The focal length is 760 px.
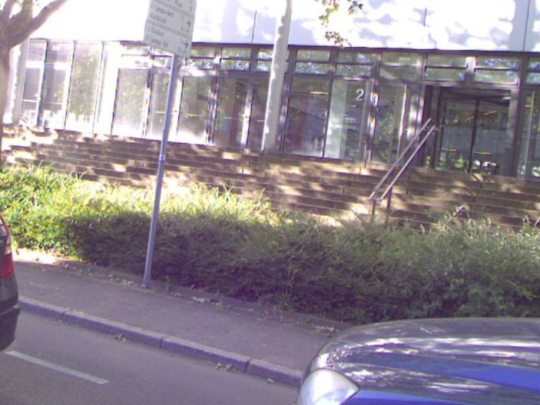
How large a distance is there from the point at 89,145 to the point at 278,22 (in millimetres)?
5759

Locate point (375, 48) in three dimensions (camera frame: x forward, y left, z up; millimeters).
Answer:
(21635, -2849, 4131)

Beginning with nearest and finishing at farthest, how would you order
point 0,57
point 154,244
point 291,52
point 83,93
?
point 154,244, point 0,57, point 291,52, point 83,93

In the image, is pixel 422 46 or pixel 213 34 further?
pixel 213 34

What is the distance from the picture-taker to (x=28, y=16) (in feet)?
41.4

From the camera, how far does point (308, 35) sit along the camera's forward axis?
22.4 metres

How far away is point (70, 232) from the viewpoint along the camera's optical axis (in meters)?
9.89

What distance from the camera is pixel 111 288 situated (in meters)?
8.96

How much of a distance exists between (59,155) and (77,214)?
9580 millimetres

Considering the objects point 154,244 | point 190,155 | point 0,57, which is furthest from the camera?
point 190,155

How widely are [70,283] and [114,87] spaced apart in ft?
59.6

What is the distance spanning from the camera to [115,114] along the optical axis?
25297 millimetres

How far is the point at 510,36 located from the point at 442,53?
1.72 meters

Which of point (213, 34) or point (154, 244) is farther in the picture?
point (213, 34)

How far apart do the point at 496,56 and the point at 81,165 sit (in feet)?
36.3

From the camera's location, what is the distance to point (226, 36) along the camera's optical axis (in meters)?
23.4

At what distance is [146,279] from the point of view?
9189 mm

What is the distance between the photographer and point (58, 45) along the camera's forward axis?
26.8 metres

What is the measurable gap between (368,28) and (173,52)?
1366 cm

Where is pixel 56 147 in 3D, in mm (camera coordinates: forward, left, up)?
(19623, 5706, 1379)

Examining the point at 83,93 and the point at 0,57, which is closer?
the point at 0,57

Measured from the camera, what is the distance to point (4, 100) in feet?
37.2

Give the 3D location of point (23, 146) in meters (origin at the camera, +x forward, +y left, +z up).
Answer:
(20.07, 6.77, 1.46)
